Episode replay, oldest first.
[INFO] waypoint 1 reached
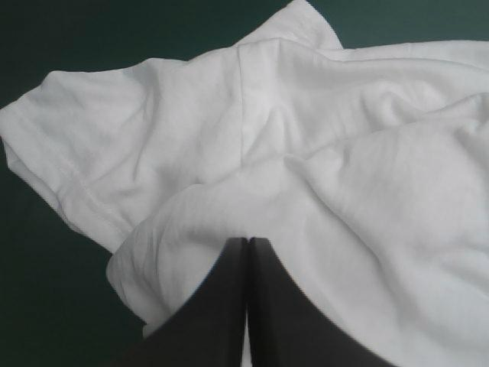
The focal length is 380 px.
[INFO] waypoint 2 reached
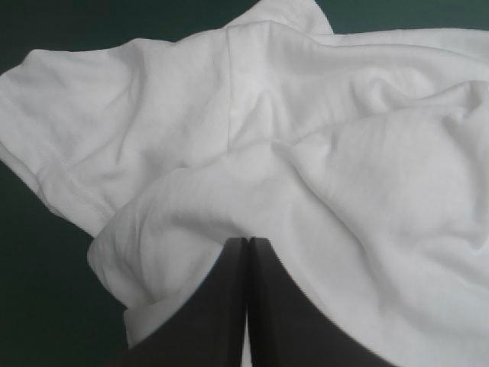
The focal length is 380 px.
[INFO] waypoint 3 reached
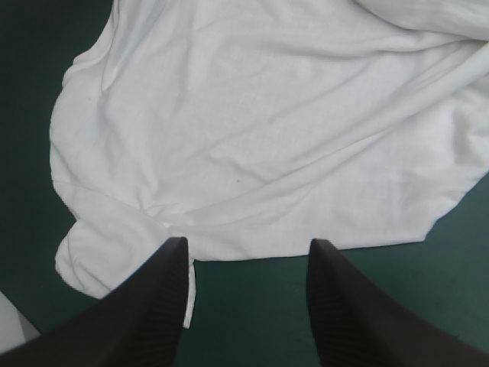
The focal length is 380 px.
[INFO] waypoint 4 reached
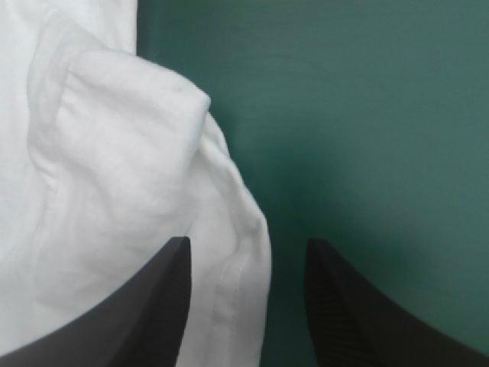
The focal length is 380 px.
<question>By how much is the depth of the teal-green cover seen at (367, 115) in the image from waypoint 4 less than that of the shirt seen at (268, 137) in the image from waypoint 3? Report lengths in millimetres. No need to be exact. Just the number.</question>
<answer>199</answer>
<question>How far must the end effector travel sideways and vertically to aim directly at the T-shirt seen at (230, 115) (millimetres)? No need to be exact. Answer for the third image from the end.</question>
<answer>left: 9 / up: 29</answer>
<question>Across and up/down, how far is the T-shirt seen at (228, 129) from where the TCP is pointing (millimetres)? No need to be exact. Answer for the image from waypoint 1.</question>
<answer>left: 9 / up: 22</answer>
